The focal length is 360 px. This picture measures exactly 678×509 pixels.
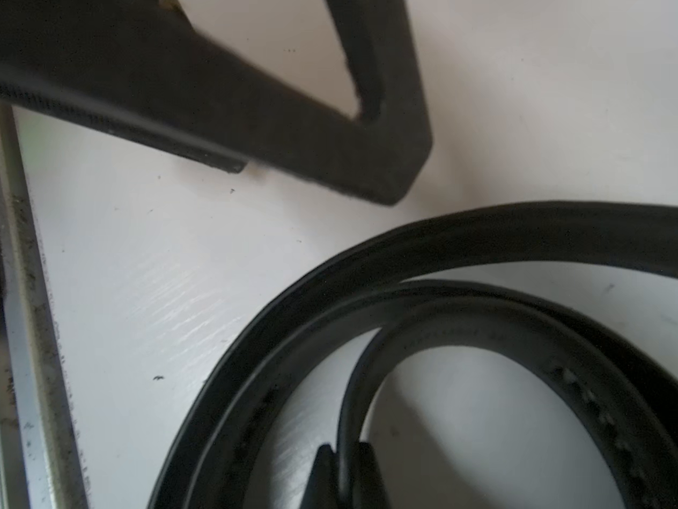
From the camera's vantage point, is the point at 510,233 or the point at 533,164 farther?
the point at 533,164

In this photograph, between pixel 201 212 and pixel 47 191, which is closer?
pixel 201 212

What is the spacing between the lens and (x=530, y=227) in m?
0.121

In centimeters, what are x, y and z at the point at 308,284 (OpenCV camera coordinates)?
(-1.0, 1.0, 12.5)

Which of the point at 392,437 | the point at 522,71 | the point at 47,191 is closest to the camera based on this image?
the point at 392,437

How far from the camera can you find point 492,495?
0.340ft

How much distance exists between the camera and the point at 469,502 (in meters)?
0.104

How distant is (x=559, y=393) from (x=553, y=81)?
0.412 ft

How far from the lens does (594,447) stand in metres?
0.105

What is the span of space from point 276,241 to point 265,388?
0.187ft

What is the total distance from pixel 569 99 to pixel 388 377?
0.135 m

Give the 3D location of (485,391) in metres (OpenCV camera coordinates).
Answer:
(0.047, 0.041, 0.114)

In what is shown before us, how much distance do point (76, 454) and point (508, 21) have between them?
25.7 centimetres

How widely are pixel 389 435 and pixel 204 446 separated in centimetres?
5.9

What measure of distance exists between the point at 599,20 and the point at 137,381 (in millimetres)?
251

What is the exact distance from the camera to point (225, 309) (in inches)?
5.63

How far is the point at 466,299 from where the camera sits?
112 mm

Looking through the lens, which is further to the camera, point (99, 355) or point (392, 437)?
point (99, 355)

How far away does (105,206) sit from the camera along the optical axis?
17.7 cm

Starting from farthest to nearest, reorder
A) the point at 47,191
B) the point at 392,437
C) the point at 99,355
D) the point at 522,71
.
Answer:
the point at 47,191 > the point at 522,71 > the point at 99,355 > the point at 392,437

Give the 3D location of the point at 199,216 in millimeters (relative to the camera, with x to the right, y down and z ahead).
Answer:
(-63, -16, 164)

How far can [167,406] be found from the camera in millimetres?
131

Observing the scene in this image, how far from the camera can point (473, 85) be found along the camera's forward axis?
0.168m
